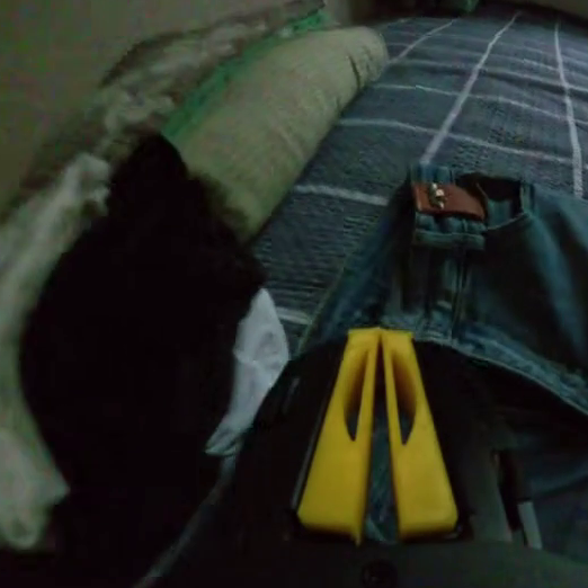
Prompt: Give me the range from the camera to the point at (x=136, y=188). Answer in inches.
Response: 7

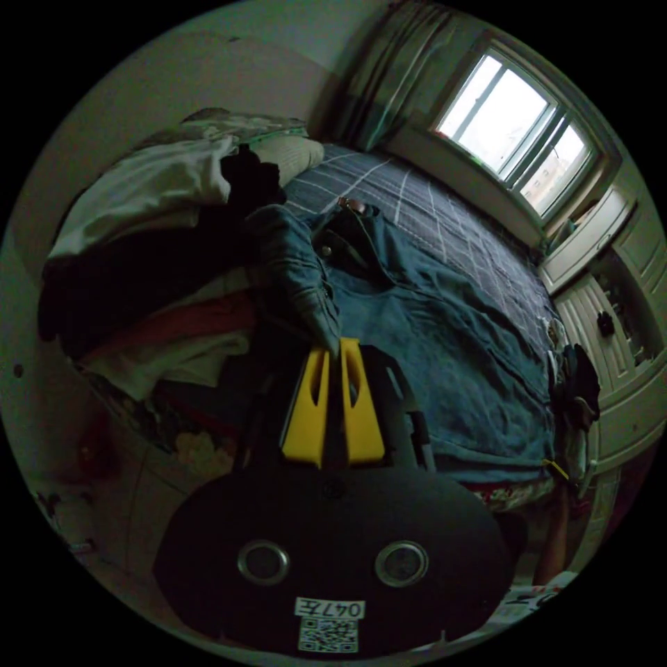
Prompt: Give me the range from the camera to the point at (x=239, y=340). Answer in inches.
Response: 8

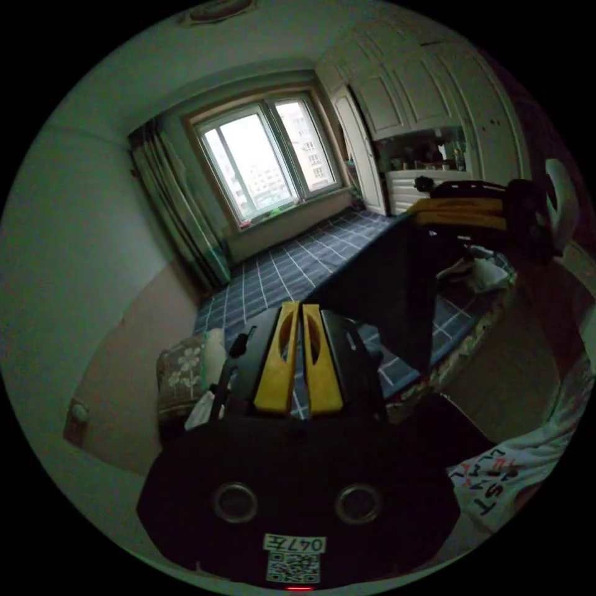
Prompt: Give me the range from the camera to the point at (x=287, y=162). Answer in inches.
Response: 74

